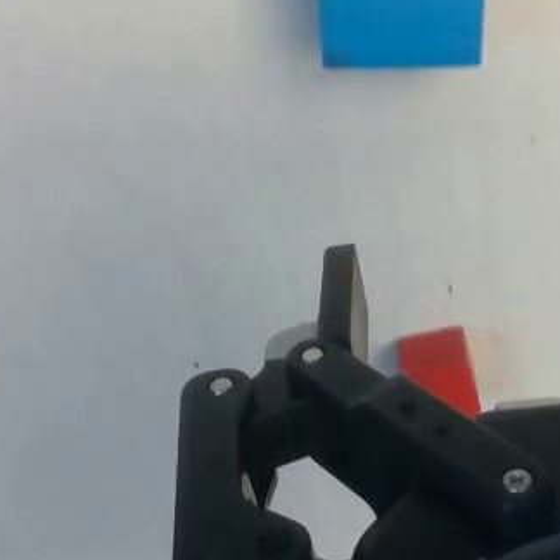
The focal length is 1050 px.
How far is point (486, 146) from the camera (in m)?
0.399
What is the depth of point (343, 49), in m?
0.330
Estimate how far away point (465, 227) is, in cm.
42.0
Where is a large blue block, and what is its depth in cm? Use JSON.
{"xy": [394, 9], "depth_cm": 32.2}
